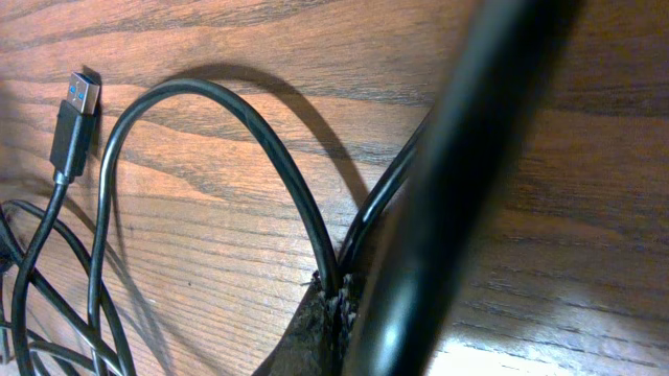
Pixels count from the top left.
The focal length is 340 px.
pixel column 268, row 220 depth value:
0.105 m.
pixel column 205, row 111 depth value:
0.105 m.
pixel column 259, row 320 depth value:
0.120 m.
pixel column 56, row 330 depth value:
0.218 m.
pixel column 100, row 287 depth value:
0.160 m.
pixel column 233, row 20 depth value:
0.091 m.
